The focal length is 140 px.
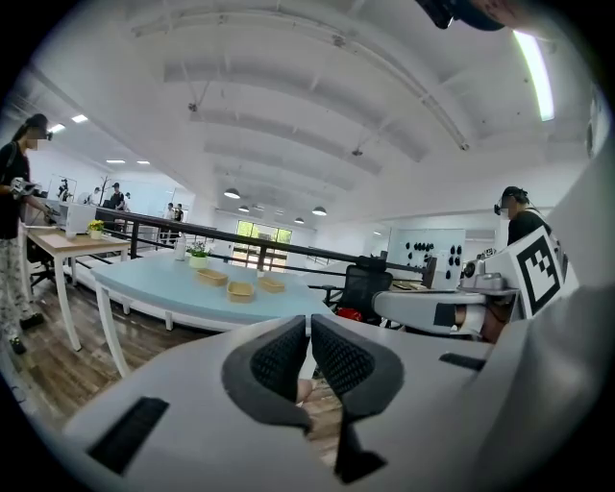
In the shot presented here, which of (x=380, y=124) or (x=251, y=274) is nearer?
(x=251, y=274)

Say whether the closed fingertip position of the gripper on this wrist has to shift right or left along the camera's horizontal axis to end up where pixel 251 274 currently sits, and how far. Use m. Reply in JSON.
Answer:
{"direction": "left", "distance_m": 0.430}

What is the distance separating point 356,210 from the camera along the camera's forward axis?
495.5cm

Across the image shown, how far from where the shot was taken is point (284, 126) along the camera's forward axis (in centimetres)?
291.3

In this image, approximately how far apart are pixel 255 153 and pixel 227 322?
16.352 feet

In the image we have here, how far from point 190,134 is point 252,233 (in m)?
4.591

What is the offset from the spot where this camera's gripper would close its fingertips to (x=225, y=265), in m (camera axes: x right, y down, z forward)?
(-0.676, 0.113, 0.967)

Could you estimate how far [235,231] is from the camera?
6.300m

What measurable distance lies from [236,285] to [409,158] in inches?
164.52

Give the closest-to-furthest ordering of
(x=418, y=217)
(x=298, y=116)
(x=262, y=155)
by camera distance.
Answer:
1. (x=298, y=116)
2. (x=418, y=217)
3. (x=262, y=155)

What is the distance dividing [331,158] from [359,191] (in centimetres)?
167.3

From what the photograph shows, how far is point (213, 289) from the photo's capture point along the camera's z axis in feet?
1.993

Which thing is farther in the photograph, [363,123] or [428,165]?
[428,165]

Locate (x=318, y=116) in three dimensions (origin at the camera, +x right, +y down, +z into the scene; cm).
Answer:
(22.9, -273.7, 247.7)

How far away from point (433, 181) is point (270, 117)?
13.147ft

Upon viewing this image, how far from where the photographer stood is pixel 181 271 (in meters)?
0.688

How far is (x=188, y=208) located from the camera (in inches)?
169.40

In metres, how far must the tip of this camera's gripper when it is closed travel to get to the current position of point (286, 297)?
0.682

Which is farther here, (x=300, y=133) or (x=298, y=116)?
(x=300, y=133)

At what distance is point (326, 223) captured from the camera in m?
6.601

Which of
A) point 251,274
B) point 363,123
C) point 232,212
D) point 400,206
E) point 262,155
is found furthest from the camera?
point 232,212

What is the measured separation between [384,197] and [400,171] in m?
0.857

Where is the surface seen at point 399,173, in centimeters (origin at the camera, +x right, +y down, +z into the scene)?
(253.7, -199.8, 339.0)

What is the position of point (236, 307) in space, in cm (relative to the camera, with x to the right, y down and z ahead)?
(-28.2, 24.7, 51.8)

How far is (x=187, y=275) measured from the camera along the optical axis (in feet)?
2.188

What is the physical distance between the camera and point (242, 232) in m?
6.376

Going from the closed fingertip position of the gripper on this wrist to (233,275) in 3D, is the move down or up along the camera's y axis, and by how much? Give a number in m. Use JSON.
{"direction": "down", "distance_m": 0.150}
